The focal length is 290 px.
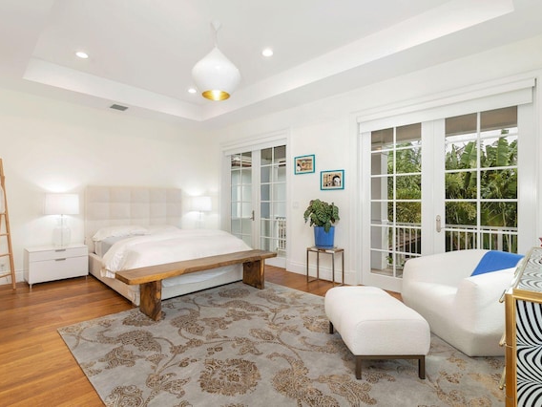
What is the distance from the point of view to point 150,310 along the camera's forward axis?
275cm

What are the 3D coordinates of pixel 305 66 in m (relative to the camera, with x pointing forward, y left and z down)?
(3.81, -0.44, -1.77)

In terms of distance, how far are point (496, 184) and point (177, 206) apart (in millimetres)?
4810

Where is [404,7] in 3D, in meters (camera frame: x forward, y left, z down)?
(2.71, -1.20, -1.78)

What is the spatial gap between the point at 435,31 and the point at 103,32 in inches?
129

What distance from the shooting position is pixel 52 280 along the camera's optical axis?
3.84m

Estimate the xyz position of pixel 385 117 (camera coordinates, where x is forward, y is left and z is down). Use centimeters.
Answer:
(370, -142, -107)

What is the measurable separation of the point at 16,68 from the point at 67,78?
2.02 ft

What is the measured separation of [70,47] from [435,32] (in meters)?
3.87

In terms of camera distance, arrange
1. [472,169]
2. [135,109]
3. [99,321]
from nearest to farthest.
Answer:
[99,321] < [472,169] < [135,109]

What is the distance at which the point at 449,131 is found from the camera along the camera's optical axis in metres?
3.34

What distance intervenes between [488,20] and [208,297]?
374 cm

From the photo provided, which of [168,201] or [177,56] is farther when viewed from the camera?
[168,201]

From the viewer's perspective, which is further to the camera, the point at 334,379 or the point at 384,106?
the point at 384,106

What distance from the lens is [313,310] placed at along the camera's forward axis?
10.0 ft

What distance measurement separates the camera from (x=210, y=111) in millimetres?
5316

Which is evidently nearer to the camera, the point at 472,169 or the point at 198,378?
the point at 198,378

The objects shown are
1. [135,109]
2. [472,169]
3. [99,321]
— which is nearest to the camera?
[99,321]

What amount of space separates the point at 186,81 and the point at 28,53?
1892 mm

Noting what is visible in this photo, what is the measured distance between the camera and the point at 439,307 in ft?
7.83

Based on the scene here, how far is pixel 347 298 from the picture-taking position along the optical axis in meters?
2.29

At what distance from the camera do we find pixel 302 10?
2.76 metres

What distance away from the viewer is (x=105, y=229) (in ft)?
14.2
